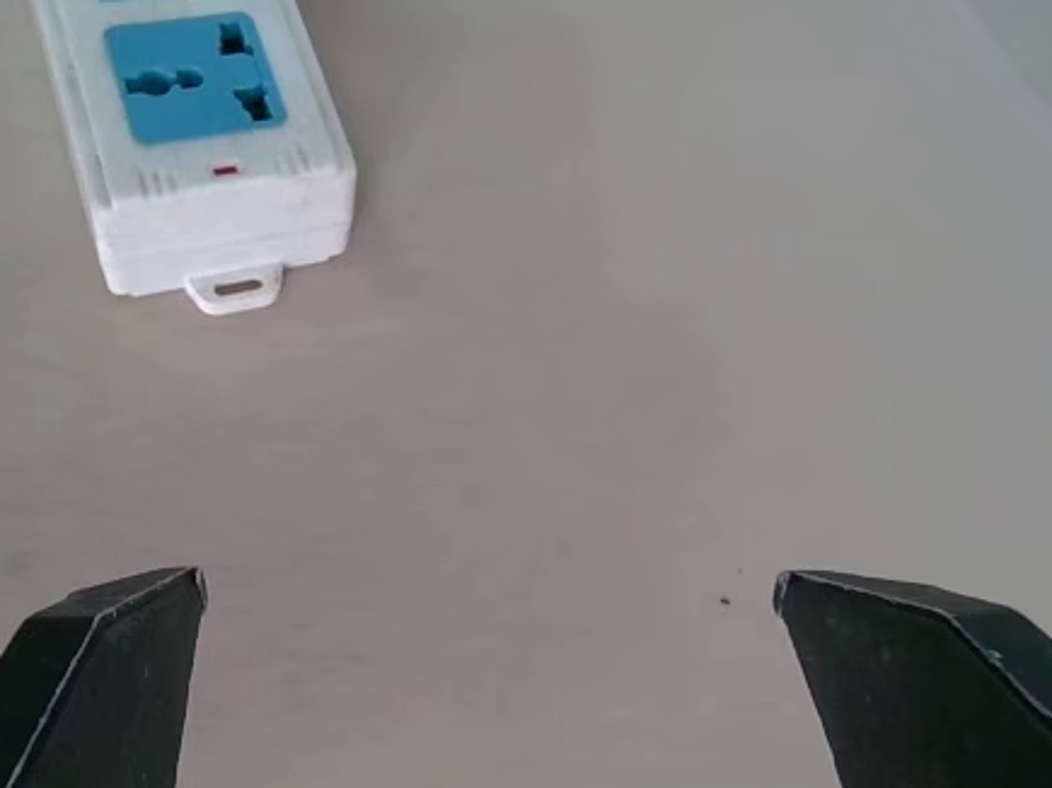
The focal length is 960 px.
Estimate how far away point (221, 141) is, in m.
0.20
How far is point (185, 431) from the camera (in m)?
0.22
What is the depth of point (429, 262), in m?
0.25
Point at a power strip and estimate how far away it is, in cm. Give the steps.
Location: (216, 170)
Edge pixels: (68, 133), (321, 68)
Size in pixels = sqrt((321 - 68)^2 + (133 - 68)^2) = 261 px
Real size ≈ 5.7 cm
Distance = focal length * real size / size in pixels = 960 * 5.7 / 261 = 21.0 cm
